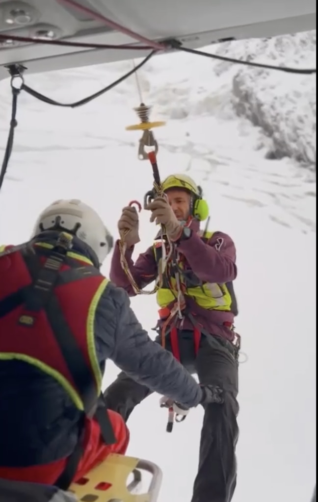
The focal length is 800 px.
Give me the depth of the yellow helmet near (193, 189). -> Close to 3.89 metres.
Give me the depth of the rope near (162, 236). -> Close to 3.55 metres.
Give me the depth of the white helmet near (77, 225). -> Close to 3.01 metres.
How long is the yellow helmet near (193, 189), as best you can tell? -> Probably 0.27 metres.
